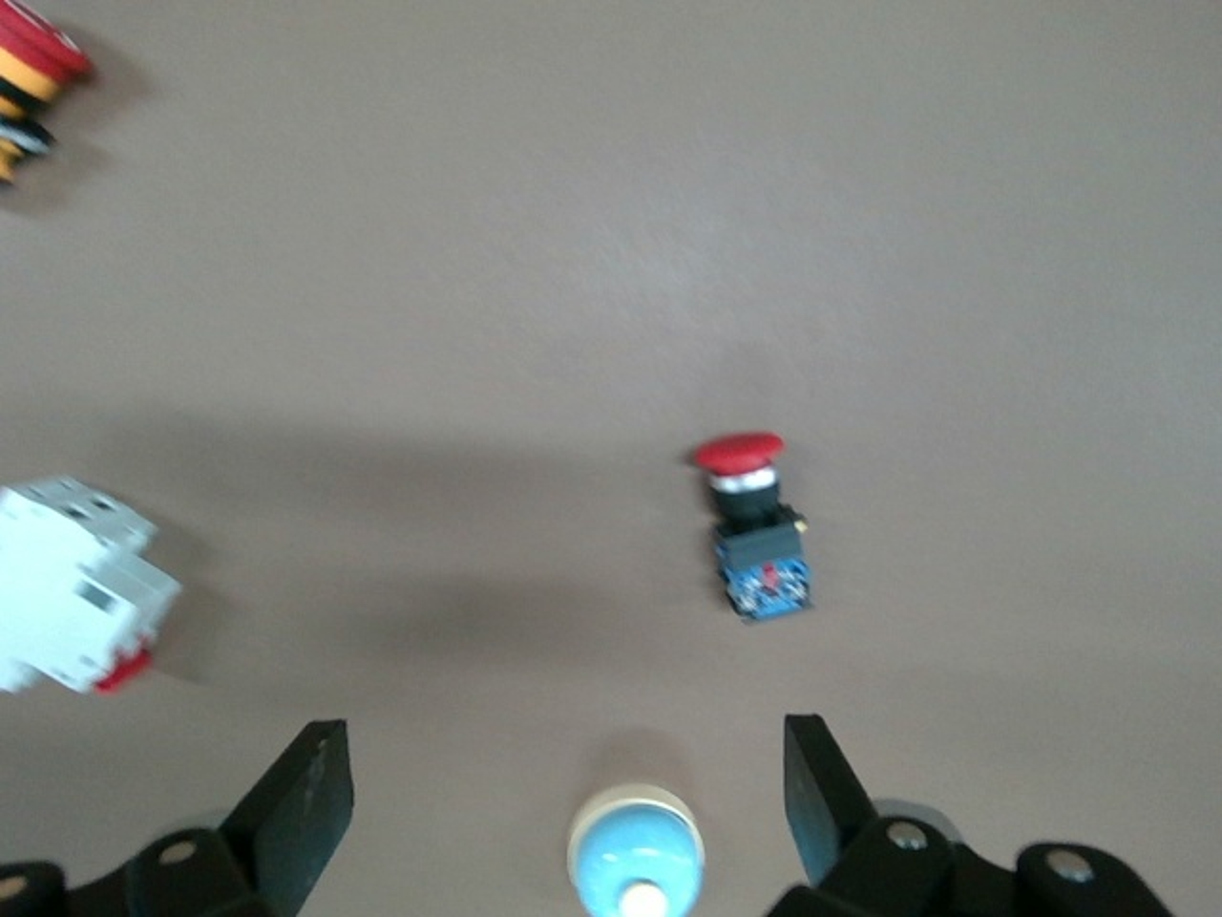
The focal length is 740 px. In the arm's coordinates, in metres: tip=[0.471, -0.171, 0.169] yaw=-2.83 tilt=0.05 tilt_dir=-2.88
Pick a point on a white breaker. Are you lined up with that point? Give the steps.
White breaker: pixel (83, 600)
Going straight down, the gripper lands at: (567, 546)
Offset right in the image ~ -0.194 m
Offset up in the image ~ -0.010 m
Image right, in the arm's axes = (cos(yaw), sin(yaw)) = (cos(-2.83), sin(-2.83)) = (-0.952, -0.307)
Image up, in the arm's axes = (-sin(yaw), cos(yaw)) = (0.307, -0.952)
Move = offset right * image right + offset up * image up = -0.194 * (-0.952, -0.307) + (-0.010) * (0.307, -0.952) = (0.182, 0.069) m
New position = tip + move = (0.471, -0.171) + (0.182, 0.069) = (0.653, -0.102) m
Length of the move = sqrt(0.182**2 + 0.069**2) = 0.195 m
Lined up (within 0.02 m)? 0.195 >= 0.02, so no
